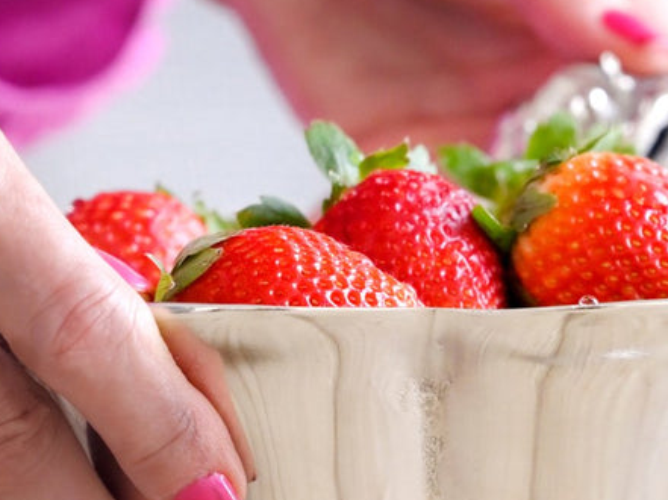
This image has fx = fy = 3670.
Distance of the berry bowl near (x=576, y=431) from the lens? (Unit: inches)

~21.1 inches

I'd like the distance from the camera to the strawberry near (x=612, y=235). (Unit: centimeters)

~56.2 centimeters

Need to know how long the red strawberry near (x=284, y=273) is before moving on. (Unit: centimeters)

~3.6 centimeters

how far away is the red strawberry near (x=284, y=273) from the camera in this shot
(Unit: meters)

~0.543 meters

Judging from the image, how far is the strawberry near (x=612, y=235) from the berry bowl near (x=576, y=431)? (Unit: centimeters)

~4.1 centimeters

